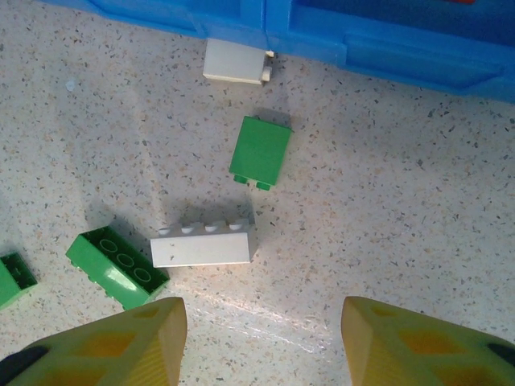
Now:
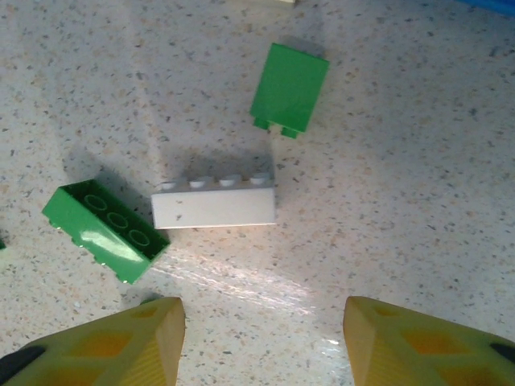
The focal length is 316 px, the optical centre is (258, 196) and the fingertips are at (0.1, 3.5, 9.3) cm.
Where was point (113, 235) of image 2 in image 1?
[120, 273]
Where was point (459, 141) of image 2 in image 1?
[410, 188]
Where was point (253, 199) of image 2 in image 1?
[232, 242]
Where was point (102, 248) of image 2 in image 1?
[112, 283]
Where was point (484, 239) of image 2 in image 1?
[443, 273]
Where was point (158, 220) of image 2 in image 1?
[155, 260]
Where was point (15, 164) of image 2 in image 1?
[48, 215]
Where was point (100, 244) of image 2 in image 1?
[111, 280]
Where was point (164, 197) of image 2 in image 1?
[160, 241]
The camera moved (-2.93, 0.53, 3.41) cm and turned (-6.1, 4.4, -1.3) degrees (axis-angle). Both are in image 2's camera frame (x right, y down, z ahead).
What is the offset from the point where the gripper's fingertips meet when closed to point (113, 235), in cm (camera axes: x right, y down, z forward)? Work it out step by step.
Match in image 1: (120, 273)
Lens distortion: small
With the camera's turn undone = (120, 273) rotated by (6.1, -4.4, 1.3) degrees = (92, 237)
Shift in x = 92 - 113 = -21 px
Pixels from centre = 92 - 258 = -166 px
Depth = (focal length · move right - pixels from centre · move ahead) / shift = (316 · (-2.93) - (-166) · 3.41) / (-21) = (-925.88 - (-566.06)) / (-21) = -359.82 / (-21) = 17.1 cm
Right of the camera = (x - centre x) · depth / focal length = (113 - 258) · 17.1 / 316 = -7.8 cm
Down from the camera = (y - centre y) · depth / focal length = (235 - 196) · 17.1 / 316 = 2.1 cm
From the fingertips = (right, down, depth) - fingertips = (-7.8, 2.1, 17.1) - (0.1, 3.5, 9.3) = (-7.9, -1.4, 7.8) cm
Between the fingers? no
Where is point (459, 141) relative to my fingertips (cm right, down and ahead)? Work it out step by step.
Match in image 1: (410, 188)
Lens distortion: small
With the camera's turn undone = (410, 188) rotated by (6.1, -4.4, 1.3) degrees = (383, 158)
Shift in x = 383 - 459 = -76 px
Pixels from centre = 383 - 258 = 125 px
Depth = (focal length · move right - pixels from centre · move ahead) / shift = (316 · (-2.93) - 125 · 3.41) / (-76) = (-925.88 - 426.25) / (-76) = -1352.13 / (-76) = 17.8 cm
Right of the camera = (x - centre x) · depth / focal length = (459 - 258) · 17.8 / 316 = 11.3 cm
Down from the camera = (y - centre y) · depth / focal length = (141 - 196) · 17.8 / 316 = -3.1 cm
From the fingertips = (right, down, depth) - fingertips = (11.3, -3.1, 17.8) - (0.1, 3.5, 9.3) = (11.2, -6.6, 8.5) cm
Between the fingers? no
